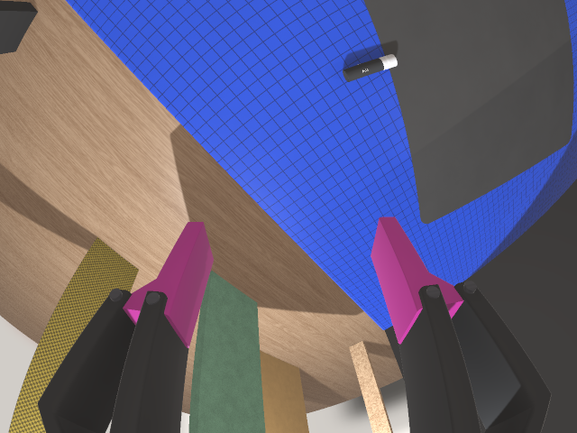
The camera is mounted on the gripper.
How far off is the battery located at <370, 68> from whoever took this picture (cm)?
Approximately 16.6 centimeters
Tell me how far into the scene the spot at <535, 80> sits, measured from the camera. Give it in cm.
Approximately 17.9 centimeters
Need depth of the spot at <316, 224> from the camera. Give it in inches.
Approximately 10.0 inches
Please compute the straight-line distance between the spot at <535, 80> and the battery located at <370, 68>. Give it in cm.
Approximately 24.0 centimeters
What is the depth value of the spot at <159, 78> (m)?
Approximately 0.161 meters
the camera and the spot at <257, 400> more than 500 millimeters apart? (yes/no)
Yes
